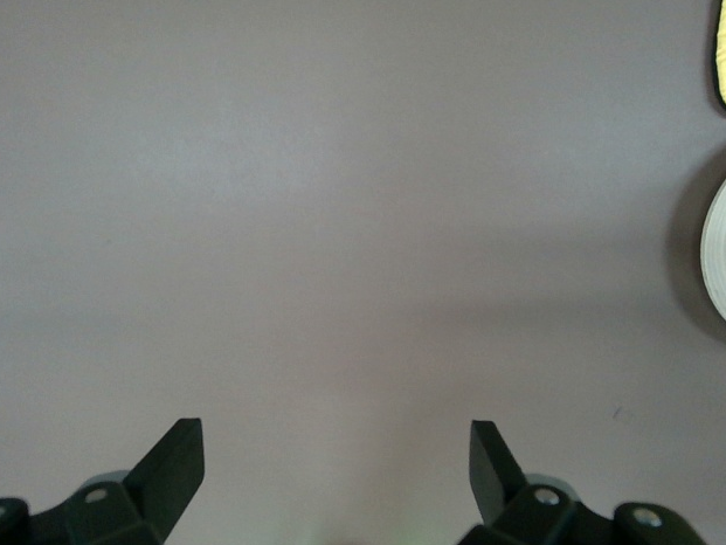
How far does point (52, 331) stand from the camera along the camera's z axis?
0.65 m

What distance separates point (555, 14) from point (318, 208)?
38.3 cm

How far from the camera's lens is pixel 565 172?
58.9 centimetres

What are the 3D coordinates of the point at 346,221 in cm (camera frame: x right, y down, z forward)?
(-2.2, -6.8, 61.0)

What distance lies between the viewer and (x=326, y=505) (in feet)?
2.24

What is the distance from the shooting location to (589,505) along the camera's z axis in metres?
0.67

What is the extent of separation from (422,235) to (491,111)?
181 mm

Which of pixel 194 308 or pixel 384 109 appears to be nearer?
pixel 384 109

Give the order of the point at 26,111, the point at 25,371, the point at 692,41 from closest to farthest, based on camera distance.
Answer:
the point at 692,41 → the point at 26,111 → the point at 25,371

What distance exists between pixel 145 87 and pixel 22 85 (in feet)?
0.54

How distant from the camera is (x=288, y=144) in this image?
596mm

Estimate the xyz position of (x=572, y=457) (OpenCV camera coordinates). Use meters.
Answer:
(0.306, 0.271, 0.654)

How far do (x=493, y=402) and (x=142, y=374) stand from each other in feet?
1.68

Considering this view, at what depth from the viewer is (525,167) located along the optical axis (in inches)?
23.21

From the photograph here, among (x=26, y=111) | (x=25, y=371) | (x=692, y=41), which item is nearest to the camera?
(x=692, y=41)

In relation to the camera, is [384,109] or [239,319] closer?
[384,109]

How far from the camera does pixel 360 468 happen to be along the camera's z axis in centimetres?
67.0

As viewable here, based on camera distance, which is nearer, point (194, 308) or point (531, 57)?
point (531, 57)

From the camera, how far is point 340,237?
614 millimetres

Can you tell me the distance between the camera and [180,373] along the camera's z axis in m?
0.66

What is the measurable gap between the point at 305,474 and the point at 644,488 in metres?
0.50

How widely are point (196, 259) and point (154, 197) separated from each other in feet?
0.33

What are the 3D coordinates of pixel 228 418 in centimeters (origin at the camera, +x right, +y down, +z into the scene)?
(-19.8, 21.5, 66.6)
